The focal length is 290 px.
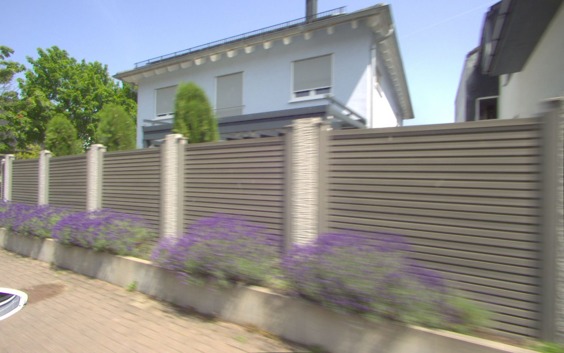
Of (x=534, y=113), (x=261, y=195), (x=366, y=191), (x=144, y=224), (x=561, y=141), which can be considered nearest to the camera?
(x=561, y=141)

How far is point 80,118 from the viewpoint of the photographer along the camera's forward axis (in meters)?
21.8

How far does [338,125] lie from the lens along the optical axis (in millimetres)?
7980

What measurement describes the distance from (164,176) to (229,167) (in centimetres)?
134

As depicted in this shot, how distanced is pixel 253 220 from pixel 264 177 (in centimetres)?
55

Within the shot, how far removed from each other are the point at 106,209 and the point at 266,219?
10.5 feet

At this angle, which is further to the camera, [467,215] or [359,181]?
[359,181]

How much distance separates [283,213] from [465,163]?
1.91 metres

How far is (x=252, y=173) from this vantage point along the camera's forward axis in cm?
373

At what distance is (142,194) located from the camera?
194 inches

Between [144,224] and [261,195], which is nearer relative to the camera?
[261,195]

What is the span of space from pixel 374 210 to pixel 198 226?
7.86ft

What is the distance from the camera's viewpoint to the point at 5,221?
5.87 meters

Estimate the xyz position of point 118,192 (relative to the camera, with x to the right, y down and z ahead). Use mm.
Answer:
(-2991, 180, 5276)

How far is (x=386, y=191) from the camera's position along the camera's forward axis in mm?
2881

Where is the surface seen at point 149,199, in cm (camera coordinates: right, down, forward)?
(-224, 27, 483)

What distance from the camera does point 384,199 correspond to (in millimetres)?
2880

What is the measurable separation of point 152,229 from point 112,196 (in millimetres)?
1400

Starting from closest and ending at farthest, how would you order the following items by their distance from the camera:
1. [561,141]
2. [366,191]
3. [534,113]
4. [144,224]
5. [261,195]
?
[561,141]
[366,191]
[261,195]
[144,224]
[534,113]

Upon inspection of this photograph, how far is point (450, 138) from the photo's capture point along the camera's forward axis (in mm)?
2603

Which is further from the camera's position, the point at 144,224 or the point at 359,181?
the point at 144,224

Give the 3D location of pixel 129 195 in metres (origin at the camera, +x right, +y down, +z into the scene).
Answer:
(-2.69, 0.23, 5.09)

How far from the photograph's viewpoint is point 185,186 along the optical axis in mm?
4342
